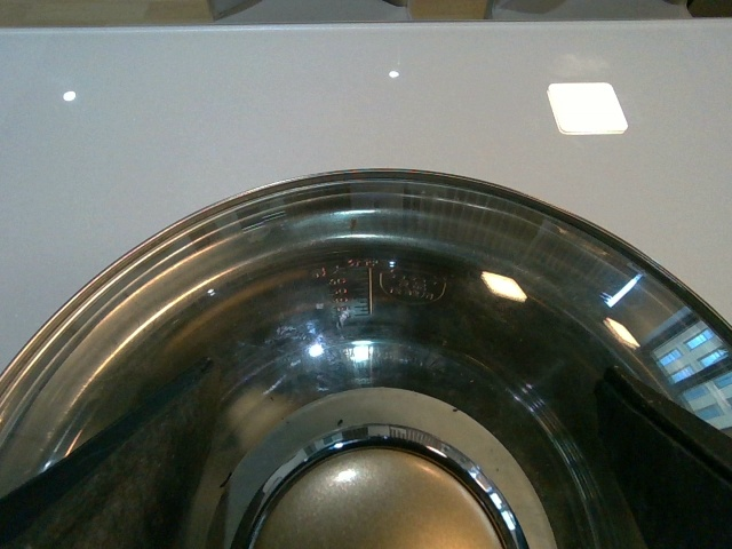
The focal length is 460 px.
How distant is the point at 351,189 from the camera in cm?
17.5

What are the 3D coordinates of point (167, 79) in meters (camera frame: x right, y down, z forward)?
(-0.192, -0.196, 0.441)

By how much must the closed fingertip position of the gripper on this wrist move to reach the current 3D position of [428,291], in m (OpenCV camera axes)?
(0.016, -0.017, 0.082)

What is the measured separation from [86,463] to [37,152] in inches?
17.07

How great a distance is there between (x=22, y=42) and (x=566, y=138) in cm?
55.3

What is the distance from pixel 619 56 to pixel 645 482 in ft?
1.614

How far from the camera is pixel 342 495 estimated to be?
77mm

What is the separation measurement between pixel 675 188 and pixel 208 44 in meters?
0.457

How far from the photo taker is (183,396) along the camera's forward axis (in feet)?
0.282

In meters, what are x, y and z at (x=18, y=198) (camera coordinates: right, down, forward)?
(-0.285, -0.068, 0.371)

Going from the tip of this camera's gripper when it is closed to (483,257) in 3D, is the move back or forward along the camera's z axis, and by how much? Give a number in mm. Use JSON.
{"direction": "forward", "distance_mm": 76}

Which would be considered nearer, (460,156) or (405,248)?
(405,248)

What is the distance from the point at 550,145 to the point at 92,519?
0.411m

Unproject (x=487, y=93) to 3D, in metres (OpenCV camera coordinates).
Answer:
(0.114, -0.175, 0.425)

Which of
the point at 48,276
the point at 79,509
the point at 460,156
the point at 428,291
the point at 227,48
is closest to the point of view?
the point at 79,509

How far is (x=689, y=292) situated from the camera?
147 mm

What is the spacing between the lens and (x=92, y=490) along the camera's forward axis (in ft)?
0.209

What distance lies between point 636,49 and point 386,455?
1.741 feet

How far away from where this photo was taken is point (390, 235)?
0.589 feet

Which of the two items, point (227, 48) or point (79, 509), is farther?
point (227, 48)

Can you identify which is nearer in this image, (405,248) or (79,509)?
(79,509)

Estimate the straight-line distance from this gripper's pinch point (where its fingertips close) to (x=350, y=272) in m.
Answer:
0.086

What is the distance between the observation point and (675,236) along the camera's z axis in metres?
0.343

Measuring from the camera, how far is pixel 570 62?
1.465 feet

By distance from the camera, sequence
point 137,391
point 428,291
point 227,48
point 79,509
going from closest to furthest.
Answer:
point 79,509 → point 137,391 → point 428,291 → point 227,48

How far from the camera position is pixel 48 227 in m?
0.356

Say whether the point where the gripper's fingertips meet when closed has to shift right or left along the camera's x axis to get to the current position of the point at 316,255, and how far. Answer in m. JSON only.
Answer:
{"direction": "left", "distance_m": 0.028}
